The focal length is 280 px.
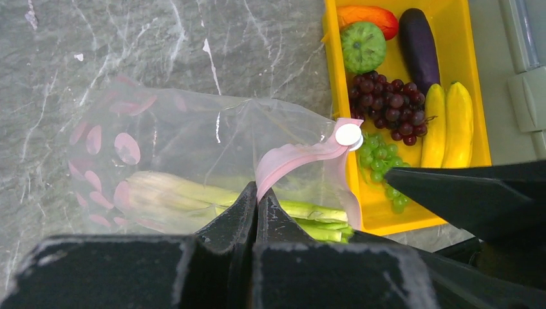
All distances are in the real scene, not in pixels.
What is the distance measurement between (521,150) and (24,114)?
2.425 feet

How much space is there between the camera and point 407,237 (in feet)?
1.55

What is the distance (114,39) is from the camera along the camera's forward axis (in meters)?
0.40

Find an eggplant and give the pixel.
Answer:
(419, 45)

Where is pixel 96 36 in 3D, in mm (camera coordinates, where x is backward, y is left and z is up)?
(-396, 252, 173)

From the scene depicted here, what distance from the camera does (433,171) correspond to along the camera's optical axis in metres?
0.17

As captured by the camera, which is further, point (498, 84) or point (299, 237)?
point (498, 84)

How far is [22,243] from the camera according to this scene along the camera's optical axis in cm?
36.3

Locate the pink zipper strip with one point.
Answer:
[292,155]

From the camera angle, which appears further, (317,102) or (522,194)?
(317,102)

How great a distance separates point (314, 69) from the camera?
458 millimetres

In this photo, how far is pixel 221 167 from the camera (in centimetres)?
41.9

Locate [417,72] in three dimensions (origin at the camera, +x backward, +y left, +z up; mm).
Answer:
(-459, -242, 139)

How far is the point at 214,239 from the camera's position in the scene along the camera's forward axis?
7.6cm

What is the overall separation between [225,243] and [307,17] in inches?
18.48

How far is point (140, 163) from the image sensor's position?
0.40 metres

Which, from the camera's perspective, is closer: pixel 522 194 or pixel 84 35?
pixel 522 194

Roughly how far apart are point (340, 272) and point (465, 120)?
0.48 m

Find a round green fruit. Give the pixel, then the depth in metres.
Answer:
[362, 45], 0.388 metres

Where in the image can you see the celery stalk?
[194,196]

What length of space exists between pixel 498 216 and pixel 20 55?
21.69 inches
